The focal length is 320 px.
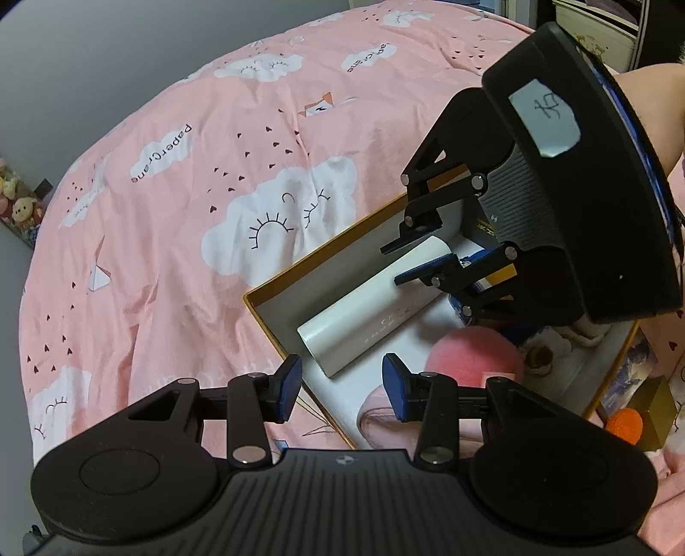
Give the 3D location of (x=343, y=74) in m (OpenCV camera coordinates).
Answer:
(-0.002, -0.480, 0.609)

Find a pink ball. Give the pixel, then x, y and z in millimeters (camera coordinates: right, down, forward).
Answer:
(475, 355), at (97, 51, 218)

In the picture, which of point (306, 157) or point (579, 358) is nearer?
point (579, 358)

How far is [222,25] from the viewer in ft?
4.121

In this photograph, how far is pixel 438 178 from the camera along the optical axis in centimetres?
17.1

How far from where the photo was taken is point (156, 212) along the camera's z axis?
467mm

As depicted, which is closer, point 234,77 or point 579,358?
point 579,358

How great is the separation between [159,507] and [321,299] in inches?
9.21

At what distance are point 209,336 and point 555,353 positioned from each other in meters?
0.339

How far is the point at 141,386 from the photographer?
0.865 ft

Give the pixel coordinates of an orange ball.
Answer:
[625, 424]

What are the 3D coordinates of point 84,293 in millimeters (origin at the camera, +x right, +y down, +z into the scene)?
(-436, 11, 406)

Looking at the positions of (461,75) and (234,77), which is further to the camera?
(234,77)

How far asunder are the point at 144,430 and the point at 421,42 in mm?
897

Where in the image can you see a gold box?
(655,406)

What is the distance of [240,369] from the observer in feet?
1.023

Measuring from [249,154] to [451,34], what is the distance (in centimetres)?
62.8

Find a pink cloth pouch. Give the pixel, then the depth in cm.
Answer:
(377, 419), 20.3 cm

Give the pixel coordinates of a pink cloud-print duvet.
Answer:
(193,214)

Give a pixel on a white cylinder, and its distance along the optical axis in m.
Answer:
(364,317), 0.269 m

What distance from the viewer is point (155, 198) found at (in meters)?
0.484

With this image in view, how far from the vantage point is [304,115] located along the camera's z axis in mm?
495

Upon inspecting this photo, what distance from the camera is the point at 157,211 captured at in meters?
0.468
